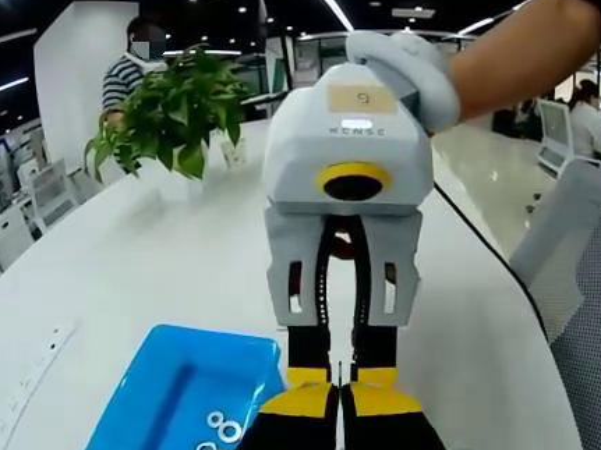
Find the distance between the spot at pixel (579, 258) and the camera. A rough figure will do.
211 mm
If I'm looking through this camera, how far away is the spot at pixel (144, 225)? A rough figure will do.
573 mm
How far off is the spot at pixel (427, 374) from whoever took this picture? A rough figure will do.
203 mm
Which sits in front relative to the camera, the spot at pixel (188, 78) or the spot at pixel (458, 99)?
the spot at pixel (458, 99)
depth of the spot at pixel (176, 162)
A rough figure will do.
546 mm
Any idea how far the spot at pixel (427, 374) is from the spot at pixel (579, 258)? A rough figure will do.
220 mm
Using depth, how far is the spot at pixel (176, 162) from the spot at pixel (458, 99)? A rough figure will do.
548 mm
camera to the spot at pixel (176, 137) distance pls
A rough figure will do.
531 mm
